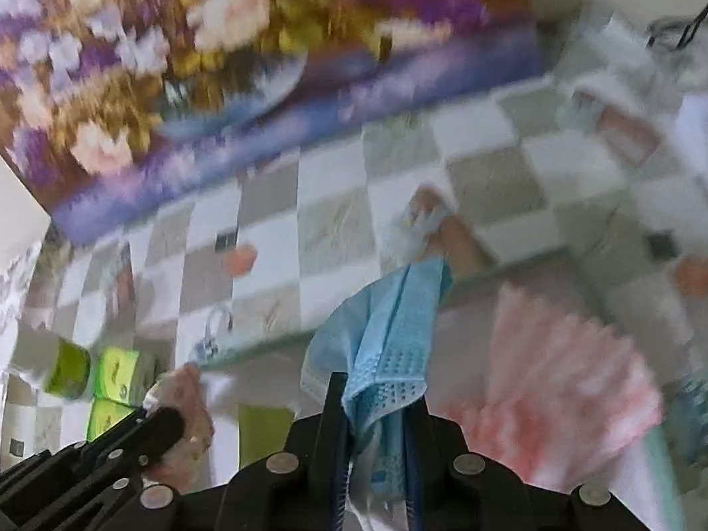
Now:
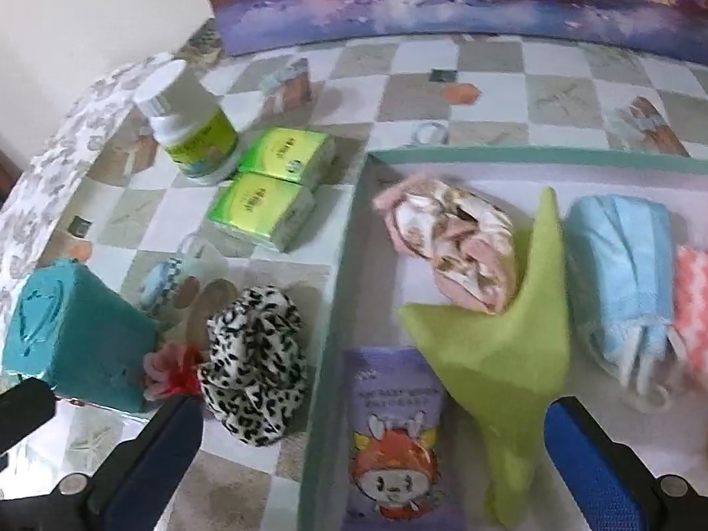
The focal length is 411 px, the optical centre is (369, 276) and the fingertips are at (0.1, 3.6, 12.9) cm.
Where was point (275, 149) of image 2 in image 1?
[110, 372]
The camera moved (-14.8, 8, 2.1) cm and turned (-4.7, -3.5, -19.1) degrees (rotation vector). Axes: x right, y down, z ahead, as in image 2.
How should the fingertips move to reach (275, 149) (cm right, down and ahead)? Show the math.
In image 1: (110, 372)
Lens distortion: too large to triangulate
Estimated depth ~ 29.5 cm
Right of the camera ~ -7.1 cm
Down from the camera ~ -9.6 cm
From the fingertips = (right, down, depth) - fingertips = (-7.1, -9.6, 29.5) - (0.1, 3.6, 12.9) = (-7.2, -13.2, 16.6) cm
Between the fingers? no
